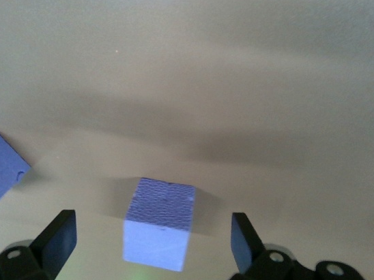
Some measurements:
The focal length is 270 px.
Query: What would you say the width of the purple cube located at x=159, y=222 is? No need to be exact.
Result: Around 6 cm.
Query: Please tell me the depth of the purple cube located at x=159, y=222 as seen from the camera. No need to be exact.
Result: Around 23 cm.
